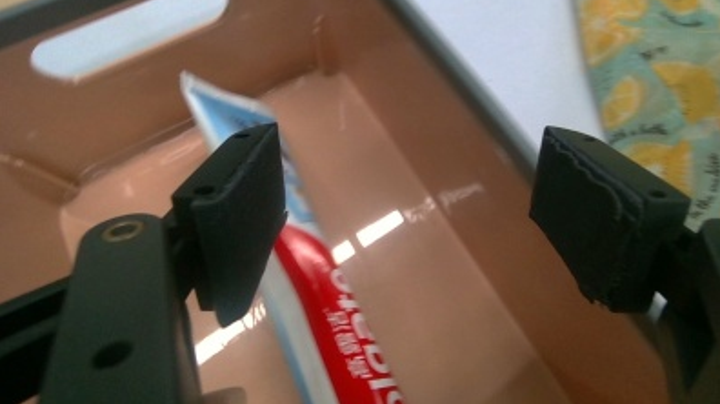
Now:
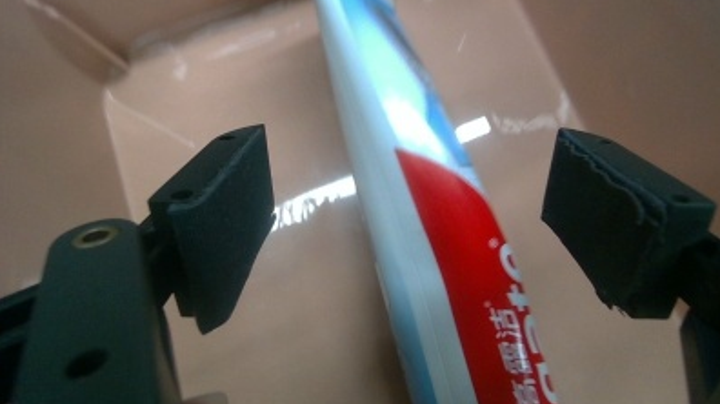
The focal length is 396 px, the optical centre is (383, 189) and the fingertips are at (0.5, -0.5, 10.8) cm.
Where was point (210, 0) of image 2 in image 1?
[138, 130]
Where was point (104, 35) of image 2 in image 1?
[59, 170]
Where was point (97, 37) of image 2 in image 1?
[53, 173]
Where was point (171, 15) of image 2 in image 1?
[110, 147]
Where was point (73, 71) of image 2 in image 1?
[36, 200]
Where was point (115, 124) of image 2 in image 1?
[69, 233]
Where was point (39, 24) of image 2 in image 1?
[10, 173]
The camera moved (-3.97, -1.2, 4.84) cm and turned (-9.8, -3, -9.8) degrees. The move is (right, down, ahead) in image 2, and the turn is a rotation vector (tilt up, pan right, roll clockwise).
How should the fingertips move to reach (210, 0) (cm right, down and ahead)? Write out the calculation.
Match in image 1: (138, 130)
Lens distortion: small
Corrected for the turn = (138, 130) rotated by (9.8, 3, 9.8) degrees = (174, 21)
Parallax in x = 174 - 210 = -36 px
Pixels from centre = 174 - 383 = -209 px
Depth = (focal length · move right - pixels from centre · move ahead) / parallax = (396 · (-3.97) - (-209) · 4.84) / (-36) = (-1572.12 - (-1011.56)) / (-36) = -560.56 / (-36) = 15.6 cm
Right of the camera = (x - centre x) · depth / focal length = (210 - 383) · 15.6 / 396 = -6.8 cm
Down from the camera = (y - centre y) · depth / focal length = (0 - 189) · 15.6 / 396 = -7.4 cm
From the fingertips = (right, down, depth) - fingertips = (-6.8, -7.4, 15.6) - (0.5, -0.5, 10.8) = (-7.3, -6.9, 4.8) cm
Would the fingertips close on that exact spot? no
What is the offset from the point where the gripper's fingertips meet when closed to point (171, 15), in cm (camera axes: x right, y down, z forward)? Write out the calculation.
Match in image 1: (110, 147)
Lens distortion: small, but the point shifts too little to triangulate reliably
Depth ≈ 15.3 cm
Right of the camera = (x - centre x) · depth / focal length = (171 - 383) · 15.3 / 396 = -8.2 cm
Down from the camera = (y - centre y) · depth / focal length = (15 - 189) · 15.3 / 396 = -6.7 cm
From the fingertips = (right, down, depth) - fingertips = (-8.2, -6.7, 15.3) - (0.5, -0.5, 10.8) = (-8.7, -6.2, 4.5) cm
Would the fingertips close on that exact spot? no
